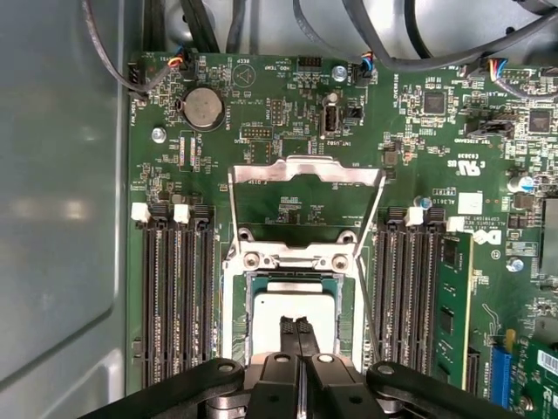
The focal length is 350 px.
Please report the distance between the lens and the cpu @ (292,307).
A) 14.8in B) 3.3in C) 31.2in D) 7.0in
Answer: D
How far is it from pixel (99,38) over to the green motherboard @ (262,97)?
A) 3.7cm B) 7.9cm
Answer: B
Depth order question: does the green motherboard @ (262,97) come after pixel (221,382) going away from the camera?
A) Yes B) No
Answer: A
